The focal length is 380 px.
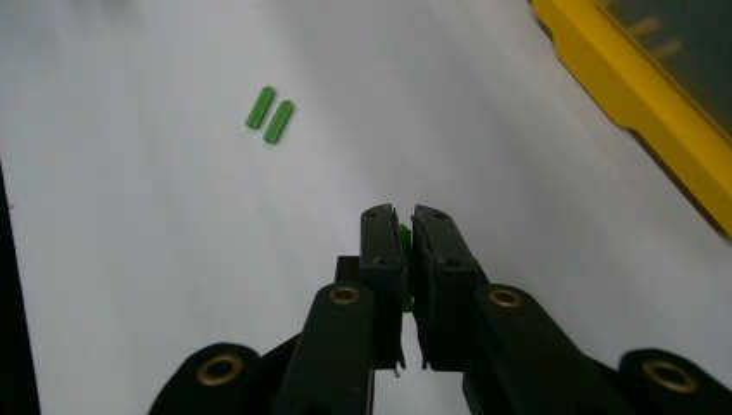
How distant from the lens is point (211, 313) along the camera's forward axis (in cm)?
17.4

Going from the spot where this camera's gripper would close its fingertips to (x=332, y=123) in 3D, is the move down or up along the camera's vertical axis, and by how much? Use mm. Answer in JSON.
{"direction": "up", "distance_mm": 50}

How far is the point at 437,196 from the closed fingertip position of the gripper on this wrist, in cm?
7.2

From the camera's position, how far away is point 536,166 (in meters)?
0.18

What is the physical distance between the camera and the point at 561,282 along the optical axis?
6.31 inches

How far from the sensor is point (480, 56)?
7.86 inches

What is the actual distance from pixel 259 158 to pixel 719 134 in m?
0.20

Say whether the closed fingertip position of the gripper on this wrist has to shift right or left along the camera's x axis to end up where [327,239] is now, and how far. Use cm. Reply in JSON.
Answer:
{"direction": "left", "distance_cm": 2.7}

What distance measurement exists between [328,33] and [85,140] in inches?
6.03

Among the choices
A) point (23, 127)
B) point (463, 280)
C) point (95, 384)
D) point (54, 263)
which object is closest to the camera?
point (463, 280)

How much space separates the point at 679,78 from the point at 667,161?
0.113 feet

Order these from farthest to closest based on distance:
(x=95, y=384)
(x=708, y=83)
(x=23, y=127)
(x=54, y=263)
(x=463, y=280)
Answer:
1. (x=23, y=127)
2. (x=54, y=263)
3. (x=95, y=384)
4. (x=708, y=83)
5. (x=463, y=280)

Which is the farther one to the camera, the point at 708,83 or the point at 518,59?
the point at 518,59

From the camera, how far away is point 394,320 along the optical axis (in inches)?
2.97

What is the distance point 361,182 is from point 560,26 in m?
0.12

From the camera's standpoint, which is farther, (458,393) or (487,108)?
(487,108)

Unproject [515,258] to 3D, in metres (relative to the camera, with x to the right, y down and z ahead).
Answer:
(0.066, 0.023, 0.165)

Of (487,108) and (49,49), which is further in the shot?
(49,49)

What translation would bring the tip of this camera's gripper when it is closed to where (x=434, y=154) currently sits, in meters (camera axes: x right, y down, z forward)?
(0.025, -0.032, 0.073)

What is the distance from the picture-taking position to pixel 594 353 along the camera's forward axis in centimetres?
15.1

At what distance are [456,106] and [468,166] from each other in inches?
1.34

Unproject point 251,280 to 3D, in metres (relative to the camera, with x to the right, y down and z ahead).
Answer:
(-0.054, 0.035, 0.176)

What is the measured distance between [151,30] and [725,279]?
32.7 cm

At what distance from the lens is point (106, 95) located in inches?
8.77

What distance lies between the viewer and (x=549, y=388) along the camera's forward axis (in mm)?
49

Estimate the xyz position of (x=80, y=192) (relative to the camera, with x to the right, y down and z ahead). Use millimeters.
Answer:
(-156, -8, 204)

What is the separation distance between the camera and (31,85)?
0.23 meters
